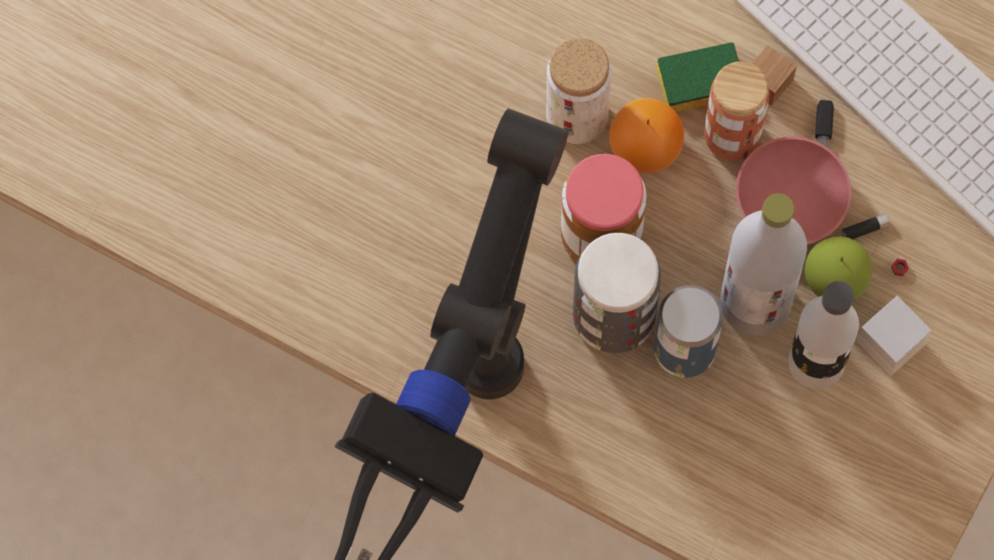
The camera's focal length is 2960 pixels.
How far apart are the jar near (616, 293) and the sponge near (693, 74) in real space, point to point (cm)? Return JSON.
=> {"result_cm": 32}
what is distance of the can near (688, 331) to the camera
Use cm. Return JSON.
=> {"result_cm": 302}
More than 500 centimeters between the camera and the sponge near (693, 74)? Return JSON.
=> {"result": false}
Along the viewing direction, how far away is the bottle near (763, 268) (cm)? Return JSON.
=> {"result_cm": 295}
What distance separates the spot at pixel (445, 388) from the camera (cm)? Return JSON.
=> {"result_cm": 275}
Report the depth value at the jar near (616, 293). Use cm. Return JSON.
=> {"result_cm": 300}
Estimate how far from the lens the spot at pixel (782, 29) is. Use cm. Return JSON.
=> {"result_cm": 323}
